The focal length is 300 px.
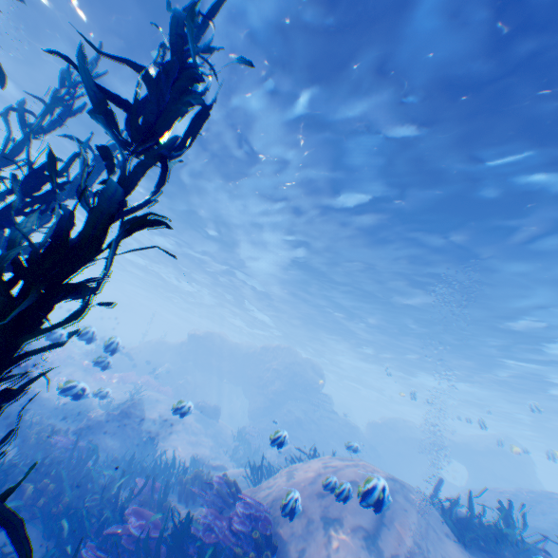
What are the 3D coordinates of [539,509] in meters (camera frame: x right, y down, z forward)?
(13.04, 11.52, 15.72)

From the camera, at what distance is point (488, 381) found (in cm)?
2600

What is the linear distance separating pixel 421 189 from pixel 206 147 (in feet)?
29.3

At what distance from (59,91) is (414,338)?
24.7 metres

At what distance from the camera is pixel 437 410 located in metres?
44.3

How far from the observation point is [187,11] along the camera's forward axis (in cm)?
334

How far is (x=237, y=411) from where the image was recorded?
3701cm

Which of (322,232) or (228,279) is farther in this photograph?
(228,279)

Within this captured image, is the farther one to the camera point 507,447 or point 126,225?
point 507,447

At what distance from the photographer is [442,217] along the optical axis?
38.9ft

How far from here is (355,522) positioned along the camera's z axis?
6.75 meters

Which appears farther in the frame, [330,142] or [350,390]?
[350,390]

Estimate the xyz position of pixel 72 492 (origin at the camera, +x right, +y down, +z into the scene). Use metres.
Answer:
(-4.90, 5.04, 7.17)

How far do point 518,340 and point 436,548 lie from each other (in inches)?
617

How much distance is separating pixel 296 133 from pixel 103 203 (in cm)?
1024

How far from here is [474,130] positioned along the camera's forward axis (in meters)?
8.58

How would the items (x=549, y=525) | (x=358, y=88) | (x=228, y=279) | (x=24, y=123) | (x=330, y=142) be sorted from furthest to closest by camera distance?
(x=228, y=279), (x=549, y=525), (x=330, y=142), (x=358, y=88), (x=24, y=123)

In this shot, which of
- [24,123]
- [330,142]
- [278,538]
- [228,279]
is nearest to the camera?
[24,123]

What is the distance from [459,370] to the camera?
2630cm

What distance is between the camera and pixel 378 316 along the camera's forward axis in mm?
22500

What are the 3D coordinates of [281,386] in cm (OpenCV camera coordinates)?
(18, 946, 2692)

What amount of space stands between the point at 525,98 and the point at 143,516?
13.1 m

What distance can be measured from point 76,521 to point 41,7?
15185 mm
